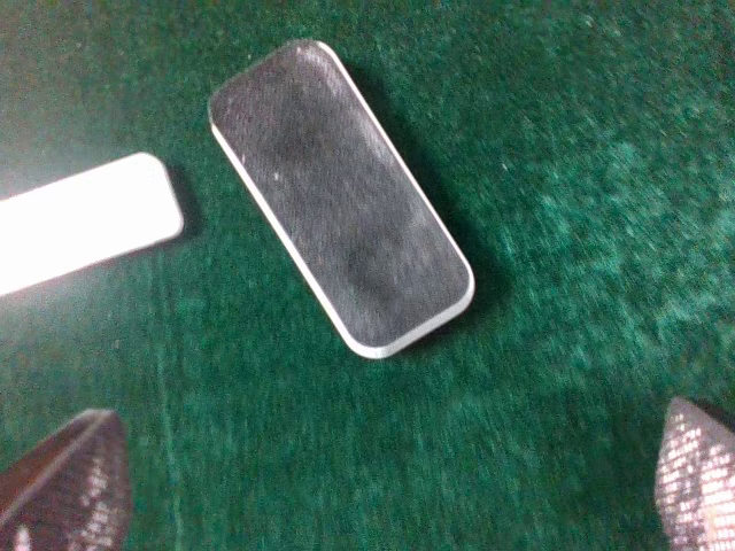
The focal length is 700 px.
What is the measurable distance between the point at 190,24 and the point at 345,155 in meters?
0.095

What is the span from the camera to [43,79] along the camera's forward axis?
314mm

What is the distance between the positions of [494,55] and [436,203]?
2.72 inches

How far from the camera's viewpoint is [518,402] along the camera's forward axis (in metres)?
0.305

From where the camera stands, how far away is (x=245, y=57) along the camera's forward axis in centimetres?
31.1

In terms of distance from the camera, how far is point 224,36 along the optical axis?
1.023ft

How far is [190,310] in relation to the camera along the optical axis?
1.019 feet

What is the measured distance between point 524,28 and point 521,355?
14.3 cm

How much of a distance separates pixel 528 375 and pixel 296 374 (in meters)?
0.101

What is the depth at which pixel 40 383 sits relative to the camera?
31.2cm

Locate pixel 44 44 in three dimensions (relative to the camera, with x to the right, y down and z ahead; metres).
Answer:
(-0.145, -0.103, 0.315)

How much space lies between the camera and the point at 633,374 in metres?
0.304

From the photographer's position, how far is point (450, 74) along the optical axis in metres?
0.308

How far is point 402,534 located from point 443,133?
0.176 meters

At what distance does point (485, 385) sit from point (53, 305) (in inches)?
7.62

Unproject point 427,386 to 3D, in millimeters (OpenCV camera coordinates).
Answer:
(25, 48, 307)

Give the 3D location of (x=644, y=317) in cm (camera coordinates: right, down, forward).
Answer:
(11.8, 1.8, 30.4)

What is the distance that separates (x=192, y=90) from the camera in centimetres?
31.2
